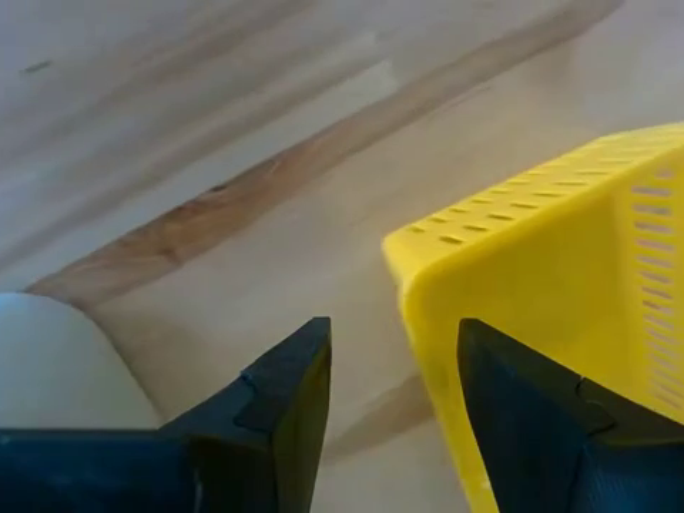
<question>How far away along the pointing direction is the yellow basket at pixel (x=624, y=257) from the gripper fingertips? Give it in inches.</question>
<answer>2.8 inches.</answer>
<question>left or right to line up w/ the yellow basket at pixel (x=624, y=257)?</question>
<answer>Right.</answer>
